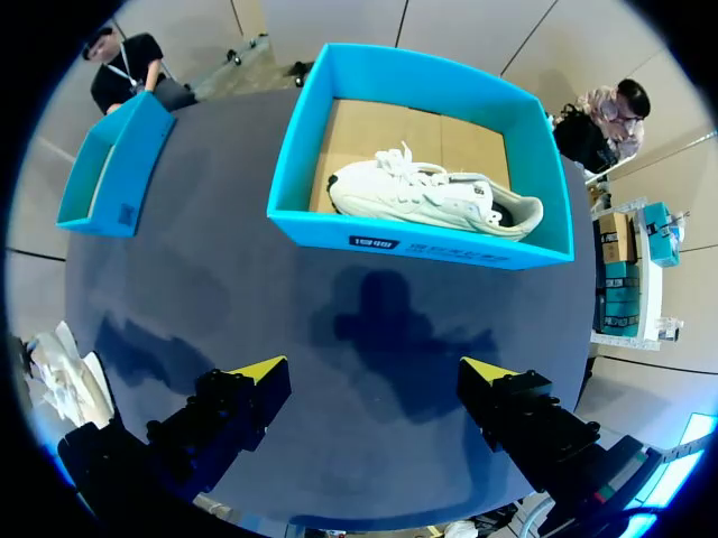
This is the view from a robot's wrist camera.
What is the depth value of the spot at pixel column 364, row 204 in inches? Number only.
11

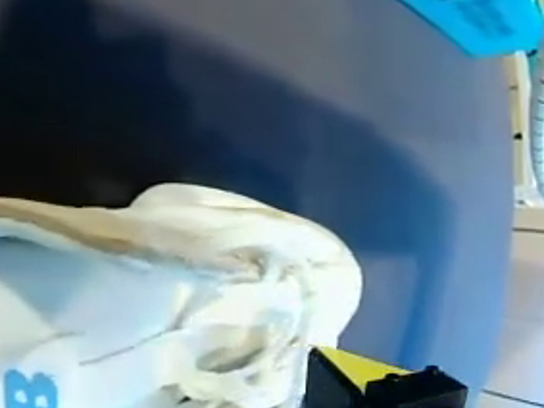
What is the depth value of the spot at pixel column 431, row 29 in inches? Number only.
17

